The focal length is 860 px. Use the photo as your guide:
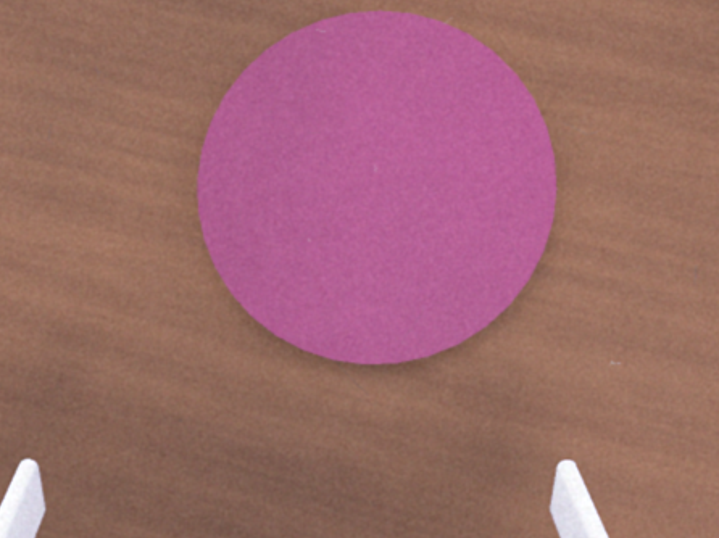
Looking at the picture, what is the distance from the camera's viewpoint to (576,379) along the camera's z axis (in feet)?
0.71

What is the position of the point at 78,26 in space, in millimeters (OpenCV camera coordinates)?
(-77, -67, 231)

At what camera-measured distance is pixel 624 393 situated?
0.704 feet

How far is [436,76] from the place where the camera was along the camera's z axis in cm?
22.0

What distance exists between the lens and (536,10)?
0.23 metres

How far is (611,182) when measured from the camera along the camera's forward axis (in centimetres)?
22.0

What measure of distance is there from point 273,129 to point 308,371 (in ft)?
0.21

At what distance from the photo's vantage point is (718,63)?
0.725 feet

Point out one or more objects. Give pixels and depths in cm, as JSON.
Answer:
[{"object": "coaster", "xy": [376, 187], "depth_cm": 21.9}]

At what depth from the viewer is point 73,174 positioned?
227 millimetres

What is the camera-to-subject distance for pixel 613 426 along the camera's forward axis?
0.21m

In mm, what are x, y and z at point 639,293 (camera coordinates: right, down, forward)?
(69, 6, 217)

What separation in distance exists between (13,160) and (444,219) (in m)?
0.12
